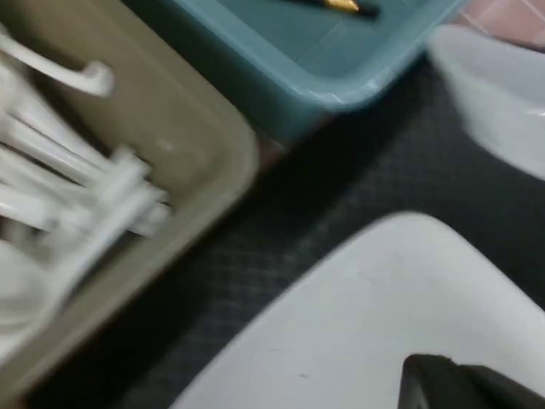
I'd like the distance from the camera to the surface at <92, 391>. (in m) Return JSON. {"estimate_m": 0.314}
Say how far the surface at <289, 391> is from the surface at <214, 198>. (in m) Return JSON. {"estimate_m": 0.117}
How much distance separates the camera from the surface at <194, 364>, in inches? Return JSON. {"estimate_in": 13.1}
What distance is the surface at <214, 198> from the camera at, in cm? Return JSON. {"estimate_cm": 28.4}
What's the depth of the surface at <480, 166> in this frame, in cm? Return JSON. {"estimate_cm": 43.6}
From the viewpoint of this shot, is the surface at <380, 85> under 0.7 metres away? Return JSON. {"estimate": true}
